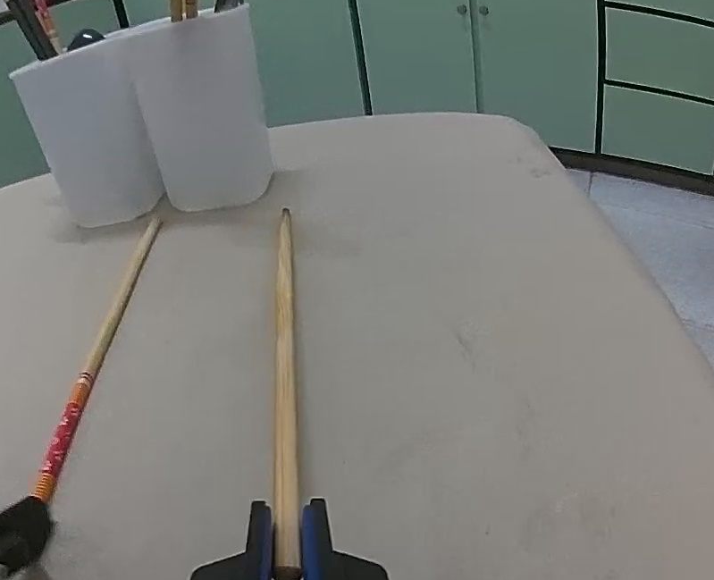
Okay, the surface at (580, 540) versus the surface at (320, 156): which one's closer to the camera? surface at (580, 540)
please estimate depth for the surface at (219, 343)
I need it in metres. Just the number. 0.215
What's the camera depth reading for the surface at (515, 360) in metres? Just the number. 0.190
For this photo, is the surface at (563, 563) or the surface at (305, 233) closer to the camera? surface at (563, 563)
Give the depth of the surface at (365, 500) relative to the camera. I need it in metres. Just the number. 0.148
